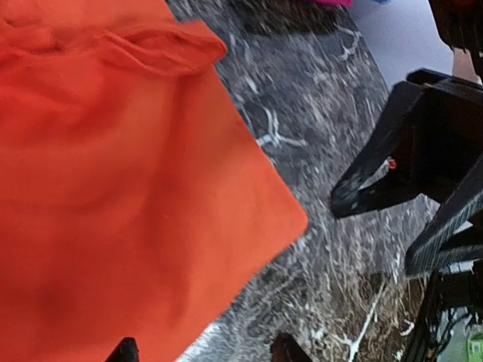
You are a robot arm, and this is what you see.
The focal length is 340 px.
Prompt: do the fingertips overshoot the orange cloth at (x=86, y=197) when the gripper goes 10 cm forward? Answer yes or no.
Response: yes

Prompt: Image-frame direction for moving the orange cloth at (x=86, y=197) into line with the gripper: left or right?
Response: right

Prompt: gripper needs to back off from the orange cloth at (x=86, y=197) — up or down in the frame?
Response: down

